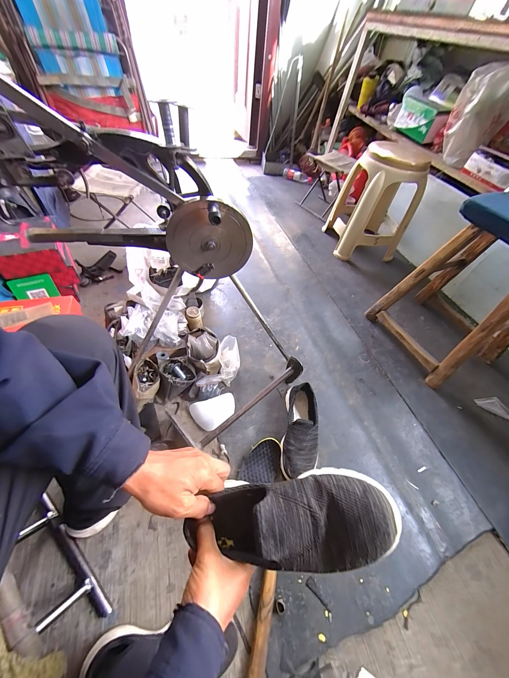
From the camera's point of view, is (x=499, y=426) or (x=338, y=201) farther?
(x=338, y=201)

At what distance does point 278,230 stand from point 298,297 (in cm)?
46.0

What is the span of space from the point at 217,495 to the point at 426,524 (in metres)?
0.60

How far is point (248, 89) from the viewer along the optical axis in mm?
1074

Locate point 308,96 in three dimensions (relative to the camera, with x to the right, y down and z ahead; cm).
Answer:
(30.3, -134.9, 134.0)

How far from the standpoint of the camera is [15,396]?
0.24 meters

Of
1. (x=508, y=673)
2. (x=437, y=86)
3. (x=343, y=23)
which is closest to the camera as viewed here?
(x=508, y=673)

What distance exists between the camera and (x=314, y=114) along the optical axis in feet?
4.50

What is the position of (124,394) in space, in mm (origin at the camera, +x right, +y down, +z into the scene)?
(-239, 101, 443)

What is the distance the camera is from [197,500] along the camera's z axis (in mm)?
307

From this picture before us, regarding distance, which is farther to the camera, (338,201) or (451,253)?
(338,201)

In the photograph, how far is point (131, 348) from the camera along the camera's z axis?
27.50 inches

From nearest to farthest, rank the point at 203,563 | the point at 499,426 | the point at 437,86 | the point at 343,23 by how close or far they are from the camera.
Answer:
the point at 203,563, the point at 499,426, the point at 437,86, the point at 343,23

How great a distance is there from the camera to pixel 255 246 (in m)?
1.12

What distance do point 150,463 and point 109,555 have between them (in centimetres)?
40.1

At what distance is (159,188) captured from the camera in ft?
1.29

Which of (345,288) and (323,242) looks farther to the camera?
(323,242)

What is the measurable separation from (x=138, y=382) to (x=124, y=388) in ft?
0.78

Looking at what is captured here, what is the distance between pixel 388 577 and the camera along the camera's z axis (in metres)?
0.54

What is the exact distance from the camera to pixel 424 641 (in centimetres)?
48.6

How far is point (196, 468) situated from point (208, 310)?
642 mm

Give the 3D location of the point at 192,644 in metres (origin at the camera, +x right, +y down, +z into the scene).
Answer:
(-0.059, 0.290, 0.231)

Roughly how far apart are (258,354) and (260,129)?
1306mm
